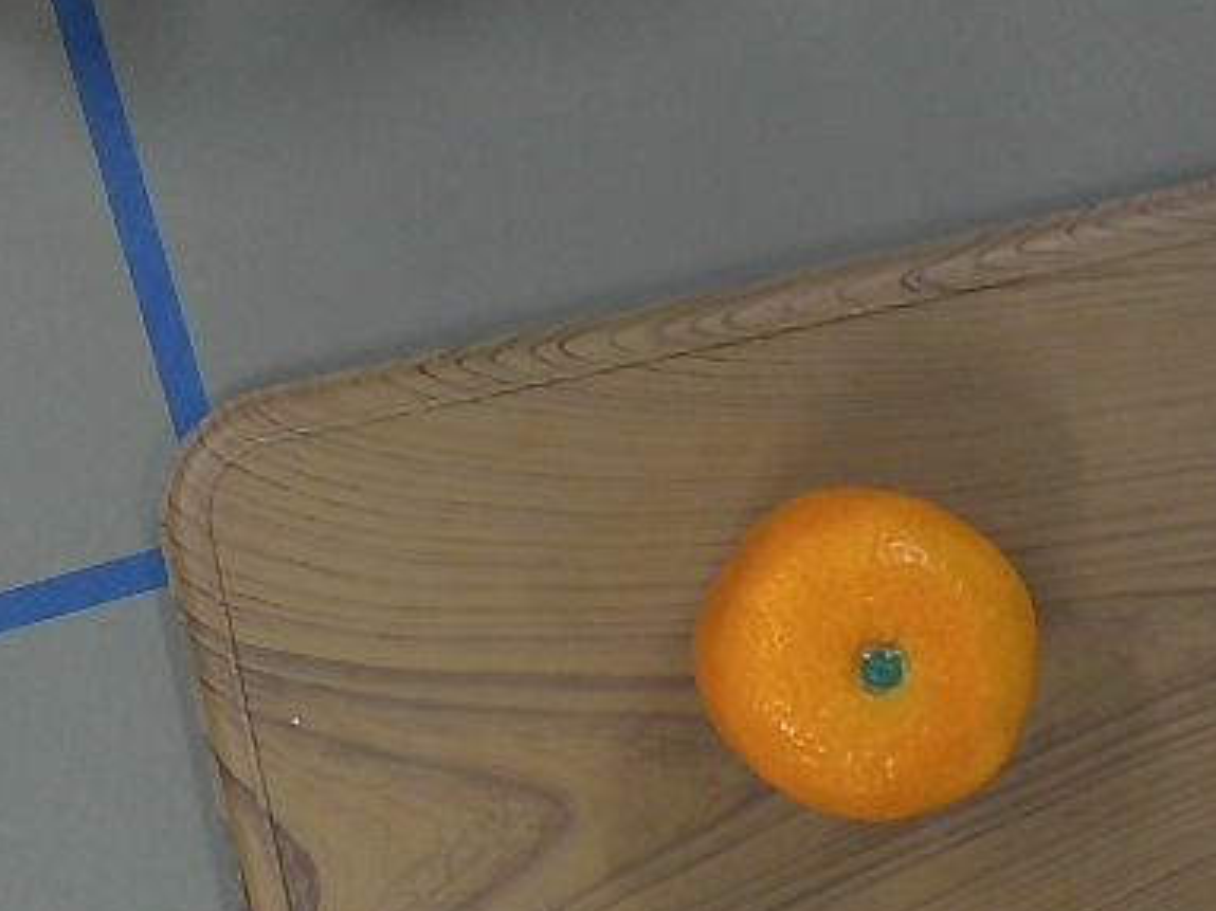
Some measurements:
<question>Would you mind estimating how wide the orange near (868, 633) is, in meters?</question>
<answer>0.069 m.</answer>
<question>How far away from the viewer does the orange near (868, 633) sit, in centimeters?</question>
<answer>30.2 cm.</answer>
